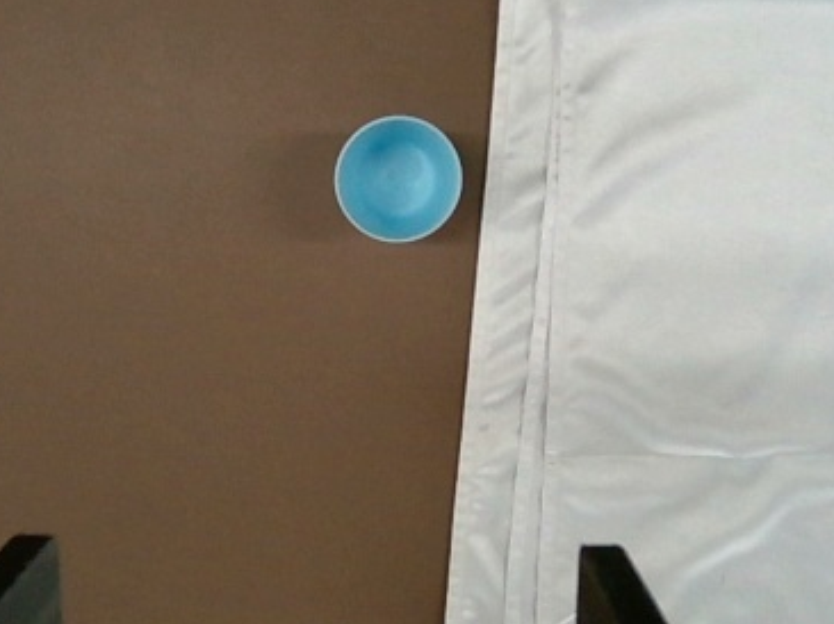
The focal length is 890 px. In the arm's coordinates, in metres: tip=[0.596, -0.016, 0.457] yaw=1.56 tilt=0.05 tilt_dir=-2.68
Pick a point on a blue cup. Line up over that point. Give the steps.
Blue cup: at (397, 174)
Where the gripper would land: (376, 308)
Gap right in the picture ≈ 0.017 m
Gap up in the picture ≈ 0.093 m
Picture right, in the arm's axes = (cos(yaw), sin(yaw)) = (cos(1.56), sin(1.56)) = (0.011, 1.000)
Picture up, in the arm's axes = (-sin(yaw), cos(yaw)) = (-1.000, 0.011)
Move = gap right × picture right + gap up × picture up = 0.017 × (0.011, 1.000) + 0.093 × (-1.000, 0.011) = (-0.093, 0.018) m
Goal = tip + move = (0.596, -0.016) + (-0.093, 0.018) = (0.503, 0.002) m
Distance to move = √((-0.093)² + 0.018²) = 0.095 m
Lined up before the move (within 0.02 m)? 0.095 ≥ 0.02, so no
